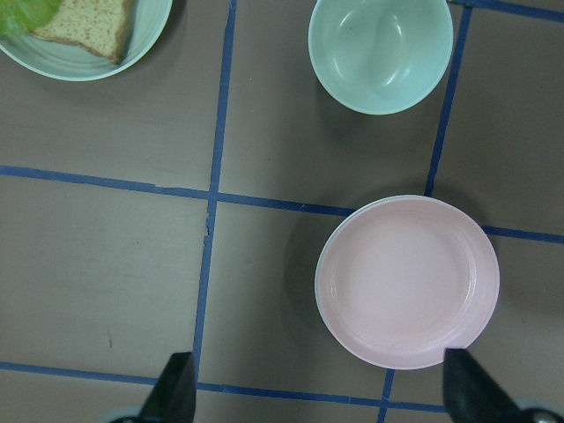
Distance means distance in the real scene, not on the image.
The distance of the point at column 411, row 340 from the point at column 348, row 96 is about 29.7 cm.
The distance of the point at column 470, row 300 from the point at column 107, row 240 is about 42.5 cm.
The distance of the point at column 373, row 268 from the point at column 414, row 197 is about 9.7 cm.
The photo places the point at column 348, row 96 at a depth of 41.4 cm.
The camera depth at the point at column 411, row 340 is 49.3 cm.
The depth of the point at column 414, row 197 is 43.7 cm.
